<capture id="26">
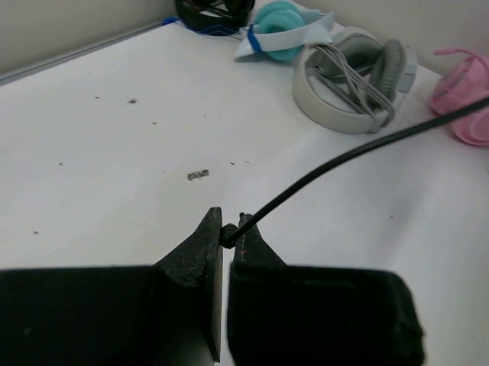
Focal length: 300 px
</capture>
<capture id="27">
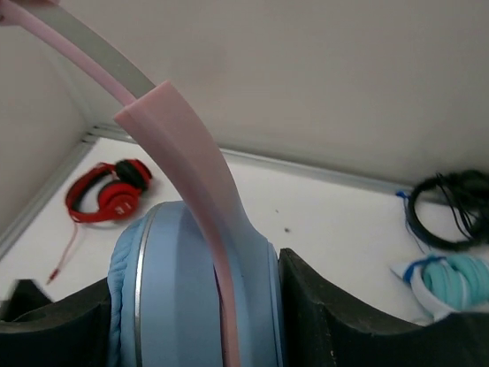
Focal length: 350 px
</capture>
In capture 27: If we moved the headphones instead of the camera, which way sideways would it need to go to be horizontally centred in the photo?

right

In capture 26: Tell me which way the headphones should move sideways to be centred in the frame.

left

